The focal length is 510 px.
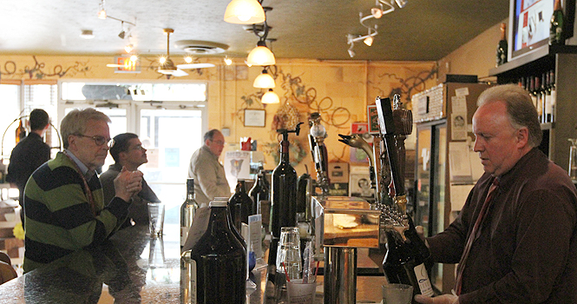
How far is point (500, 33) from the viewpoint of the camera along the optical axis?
6086 millimetres

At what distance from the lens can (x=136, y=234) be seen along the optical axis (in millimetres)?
2773

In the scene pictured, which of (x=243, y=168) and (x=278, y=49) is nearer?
(x=243, y=168)

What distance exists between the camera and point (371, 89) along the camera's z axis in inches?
351

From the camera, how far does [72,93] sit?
29.7 feet

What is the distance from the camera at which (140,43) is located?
7.76 meters

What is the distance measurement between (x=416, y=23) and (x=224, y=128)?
4.03 metres

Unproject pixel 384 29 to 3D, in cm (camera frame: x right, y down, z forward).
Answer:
(121, -154, 643)

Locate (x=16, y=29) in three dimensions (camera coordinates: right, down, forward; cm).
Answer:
(-367, -165, 694)

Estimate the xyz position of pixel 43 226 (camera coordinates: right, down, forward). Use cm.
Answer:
(-109, 33, 229)

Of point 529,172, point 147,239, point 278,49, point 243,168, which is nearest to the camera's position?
point 529,172

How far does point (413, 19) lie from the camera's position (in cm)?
594

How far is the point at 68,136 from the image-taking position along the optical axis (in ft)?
8.46

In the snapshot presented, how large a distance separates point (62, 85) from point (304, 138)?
171 inches

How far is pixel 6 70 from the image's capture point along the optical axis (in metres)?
8.93

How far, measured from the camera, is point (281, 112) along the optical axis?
29.1ft

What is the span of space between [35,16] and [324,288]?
6.10m

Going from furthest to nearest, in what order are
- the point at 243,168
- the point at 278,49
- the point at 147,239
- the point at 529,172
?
the point at 278,49
the point at 243,168
the point at 147,239
the point at 529,172

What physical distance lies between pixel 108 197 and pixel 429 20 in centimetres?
428

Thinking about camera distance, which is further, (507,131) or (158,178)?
(158,178)

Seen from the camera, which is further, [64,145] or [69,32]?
[69,32]

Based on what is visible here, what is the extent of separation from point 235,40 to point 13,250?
3.91 m

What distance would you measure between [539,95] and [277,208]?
2.27 meters
